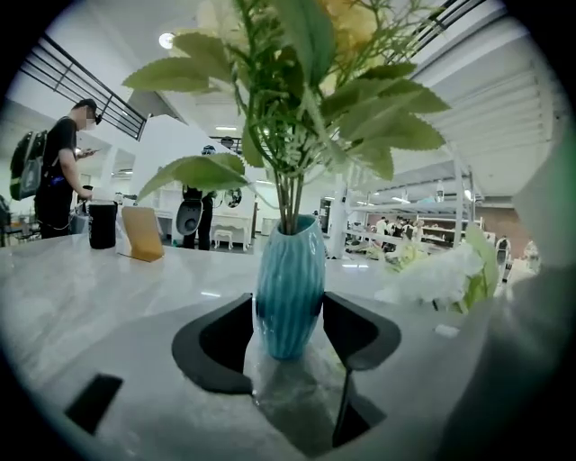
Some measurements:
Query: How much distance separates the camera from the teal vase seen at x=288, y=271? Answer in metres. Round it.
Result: About 0.08 metres
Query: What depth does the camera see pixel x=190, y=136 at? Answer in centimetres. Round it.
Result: About 276 centimetres
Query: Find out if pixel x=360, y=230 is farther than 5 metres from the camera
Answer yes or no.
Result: No
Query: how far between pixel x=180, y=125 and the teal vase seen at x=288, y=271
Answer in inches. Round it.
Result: About 191 inches
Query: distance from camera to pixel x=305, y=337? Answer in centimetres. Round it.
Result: About 9 centimetres
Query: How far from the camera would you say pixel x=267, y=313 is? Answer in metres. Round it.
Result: About 0.09 metres
